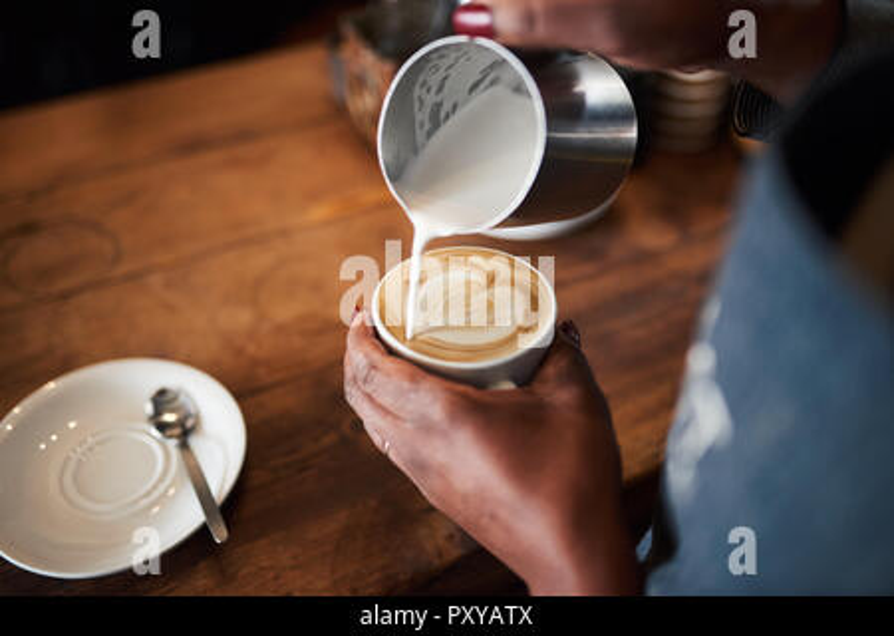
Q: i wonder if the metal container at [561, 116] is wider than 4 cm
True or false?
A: true
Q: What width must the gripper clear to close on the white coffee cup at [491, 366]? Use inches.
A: about 3 in
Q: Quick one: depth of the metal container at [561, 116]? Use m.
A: about 0.46 m
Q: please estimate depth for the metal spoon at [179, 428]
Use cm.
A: about 54 cm
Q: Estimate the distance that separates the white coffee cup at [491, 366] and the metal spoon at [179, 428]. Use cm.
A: about 19 cm
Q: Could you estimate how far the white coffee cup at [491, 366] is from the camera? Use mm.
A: about 457 mm
